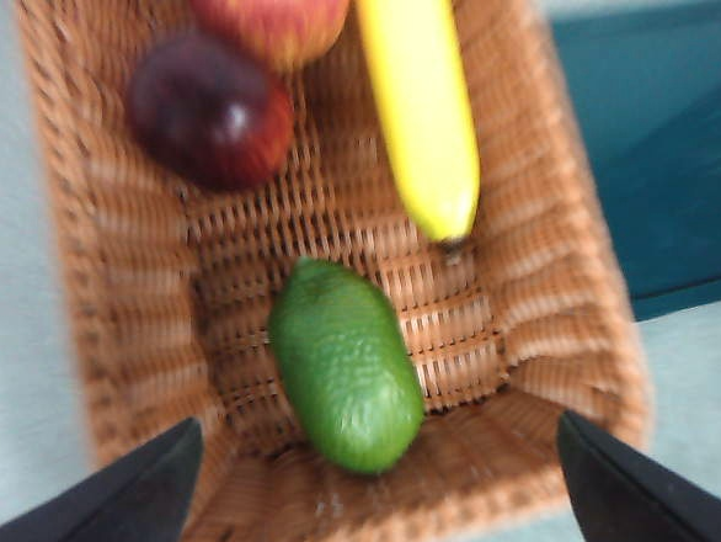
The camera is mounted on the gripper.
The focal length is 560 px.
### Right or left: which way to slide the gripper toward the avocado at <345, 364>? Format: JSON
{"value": "left"}

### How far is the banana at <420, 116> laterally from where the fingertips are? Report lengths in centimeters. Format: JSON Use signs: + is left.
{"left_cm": -1.5}

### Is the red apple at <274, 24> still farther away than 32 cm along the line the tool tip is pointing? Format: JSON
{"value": false}

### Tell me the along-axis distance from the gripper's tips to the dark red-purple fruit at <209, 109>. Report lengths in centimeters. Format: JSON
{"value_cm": 11.0}

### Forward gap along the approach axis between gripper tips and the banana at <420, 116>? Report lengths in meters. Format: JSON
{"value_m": 0.143}

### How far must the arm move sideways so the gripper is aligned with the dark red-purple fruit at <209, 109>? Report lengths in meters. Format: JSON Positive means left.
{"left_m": 0.064}

